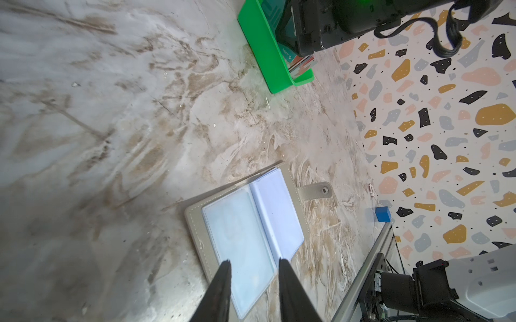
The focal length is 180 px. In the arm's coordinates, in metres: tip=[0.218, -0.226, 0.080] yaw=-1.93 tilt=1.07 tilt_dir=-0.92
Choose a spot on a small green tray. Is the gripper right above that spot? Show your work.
Small green tray: pixel (253, 22)
Going straight down, the gripper lands at: (189, 264)
Gap right in the picture ~ 0.040 m
Gap up in the picture ~ 0.276 m
Picture right, in the arm's axes = (cos(yaw), sin(yaw)) = (cos(-1.93), sin(-1.93)) = (-0.352, -0.936)
Picture up, in the arm's axes = (-sin(yaw), cos(yaw)) = (0.936, -0.352)
Move = gap right * picture right + gap up * picture up = 0.040 * (-0.352, -0.936) + 0.276 * (0.936, -0.352) = (0.244, -0.135) m
New position = tip + move = (0.218, -0.226) + (0.244, -0.135) = (0.462, -0.361) m
Distance to move = sqrt(0.244**2 + (-0.135)**2) = 0.279 m
Lined up (within 0.02 m)? 0.279 >= 0.02, so no
